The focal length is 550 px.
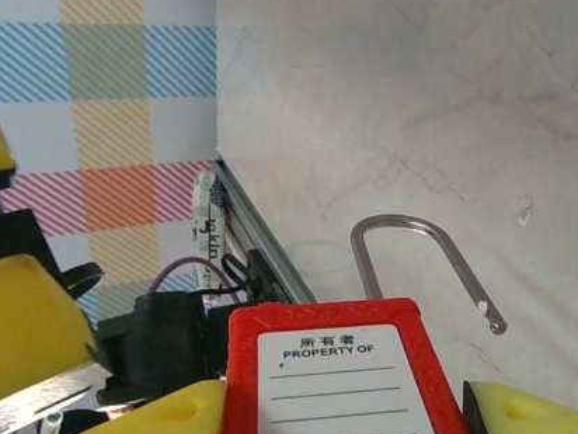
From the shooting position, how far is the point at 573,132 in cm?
17.8

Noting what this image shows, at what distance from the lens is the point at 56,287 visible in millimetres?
145

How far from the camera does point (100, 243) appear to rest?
2.482ft

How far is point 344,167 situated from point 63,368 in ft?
0.78

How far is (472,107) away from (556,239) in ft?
0.22

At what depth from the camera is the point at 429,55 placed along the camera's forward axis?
0.822 ft

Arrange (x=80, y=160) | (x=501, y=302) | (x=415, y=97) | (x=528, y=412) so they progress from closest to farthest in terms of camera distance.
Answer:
(x=528, y=412)
(x=501, y=302)
(x=415, y=97)
(x=80, y=160)

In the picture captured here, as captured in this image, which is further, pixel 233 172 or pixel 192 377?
pixel 233 172

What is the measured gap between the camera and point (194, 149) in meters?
0.74

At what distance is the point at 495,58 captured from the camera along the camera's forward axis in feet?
0.68

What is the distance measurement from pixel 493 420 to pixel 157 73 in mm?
668

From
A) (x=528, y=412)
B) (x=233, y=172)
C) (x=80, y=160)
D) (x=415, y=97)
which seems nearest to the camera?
(x=528, y=412)

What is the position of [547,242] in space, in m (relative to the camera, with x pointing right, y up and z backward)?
(0.095, -0.009, -0.194)

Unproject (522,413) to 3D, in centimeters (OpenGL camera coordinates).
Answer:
(3.4, -2.8, -7.7)

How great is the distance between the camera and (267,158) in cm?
50.9

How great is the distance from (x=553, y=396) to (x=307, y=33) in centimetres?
28.2

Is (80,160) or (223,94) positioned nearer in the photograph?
(223,94)

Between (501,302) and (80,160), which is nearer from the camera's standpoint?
(501,302)

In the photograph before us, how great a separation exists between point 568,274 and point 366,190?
0.506 ft

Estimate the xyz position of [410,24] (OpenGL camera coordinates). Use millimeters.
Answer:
(59, 93, -262)

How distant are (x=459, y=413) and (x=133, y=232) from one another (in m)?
0.72

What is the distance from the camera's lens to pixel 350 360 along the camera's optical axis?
0.314 ft

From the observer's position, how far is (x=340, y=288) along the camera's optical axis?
383mm
